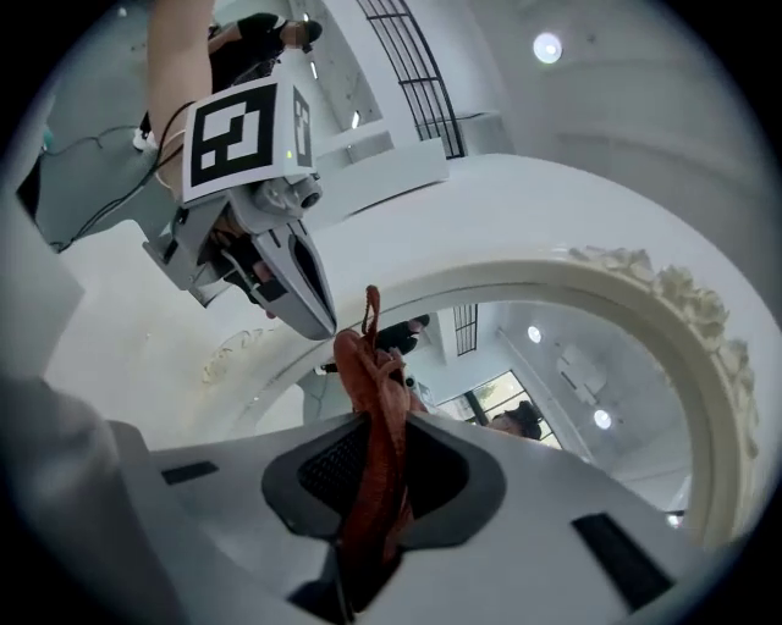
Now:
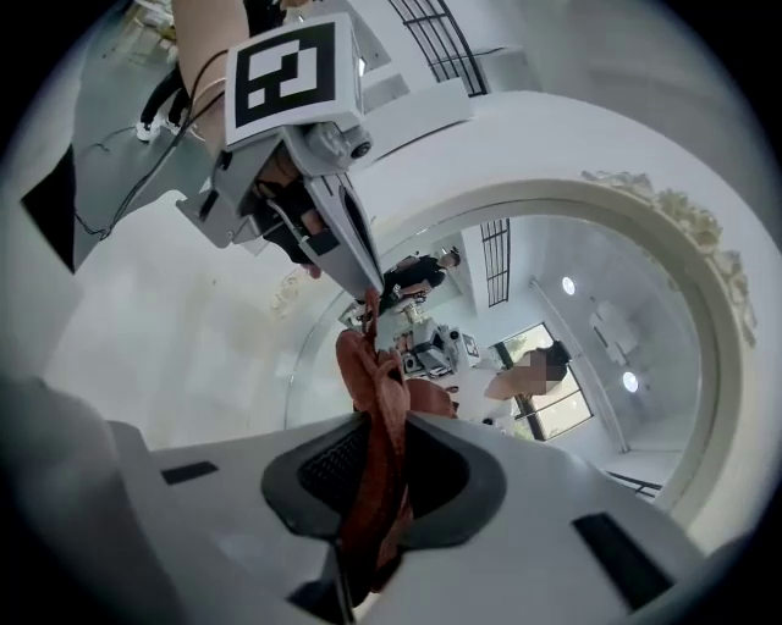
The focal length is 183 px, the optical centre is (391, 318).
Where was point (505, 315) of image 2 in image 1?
[473, 364]
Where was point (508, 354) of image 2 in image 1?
[478, 402]
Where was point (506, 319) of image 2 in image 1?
[475, 367]
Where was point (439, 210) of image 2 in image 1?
[394, 293]
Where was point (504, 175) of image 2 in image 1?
[478, 250]
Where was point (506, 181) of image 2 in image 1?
[481, 260]
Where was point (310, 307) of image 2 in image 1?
[231, 399]
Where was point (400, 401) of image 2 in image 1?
on the gripper
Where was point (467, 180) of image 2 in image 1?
[433, 253]
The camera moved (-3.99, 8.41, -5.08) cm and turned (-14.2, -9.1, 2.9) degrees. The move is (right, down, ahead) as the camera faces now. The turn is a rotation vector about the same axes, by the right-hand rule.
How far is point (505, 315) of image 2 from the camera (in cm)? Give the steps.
Match in image 1: (473, 364)
Lens distortion: too large to triangulate
Estimated depth ≈ 592.7 cm
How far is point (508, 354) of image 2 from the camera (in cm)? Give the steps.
Match in image 1: (478, 402)
Lens distortion: too large to triangulate
Estimated depth ≈ 578.9 cm
